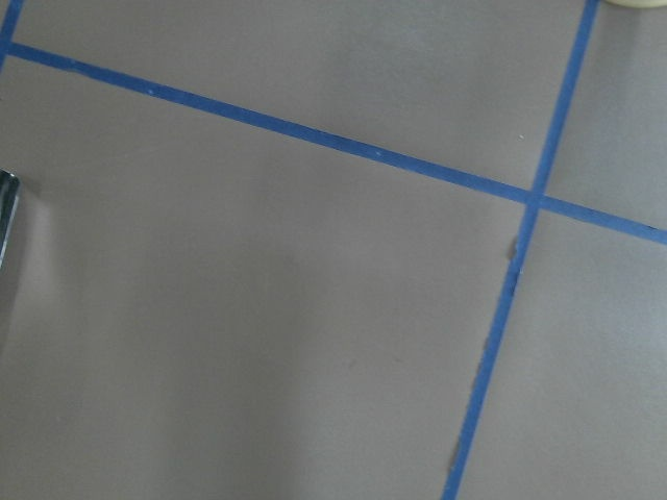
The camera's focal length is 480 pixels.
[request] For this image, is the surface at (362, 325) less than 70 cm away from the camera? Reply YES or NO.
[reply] YES
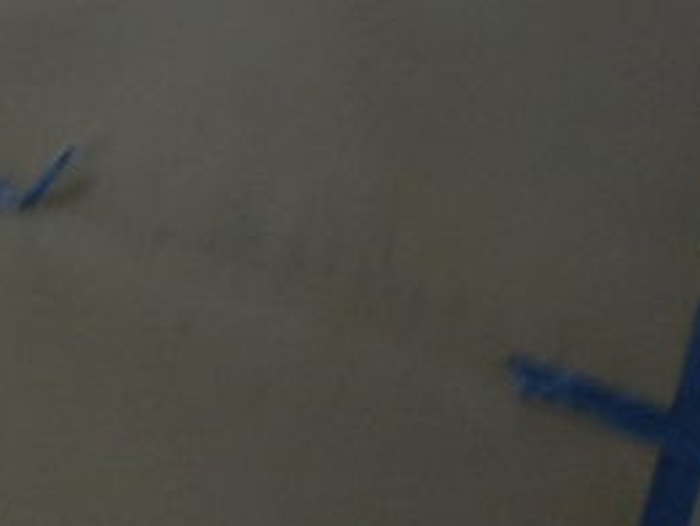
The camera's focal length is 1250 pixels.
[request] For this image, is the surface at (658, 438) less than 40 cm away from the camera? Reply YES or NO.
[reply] YES
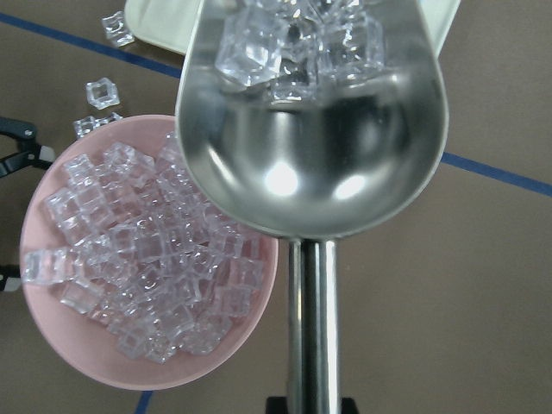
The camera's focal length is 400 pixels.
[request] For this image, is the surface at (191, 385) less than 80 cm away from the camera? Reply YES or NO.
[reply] YES
